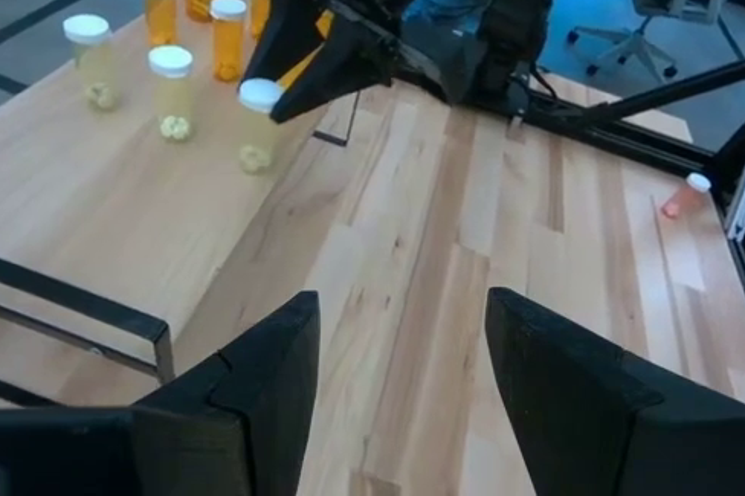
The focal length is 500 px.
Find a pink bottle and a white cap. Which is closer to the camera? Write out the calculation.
Pink bottle: at (686, 200), depth ≈ 65.1 cm
White cap: at (258, 92), depth ≈ 30.8 cm
Compare the depths: 30.8 < 65.1
Answer: white cap
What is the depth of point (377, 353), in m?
0.439
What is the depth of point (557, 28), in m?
3.144
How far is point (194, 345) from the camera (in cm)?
40.8
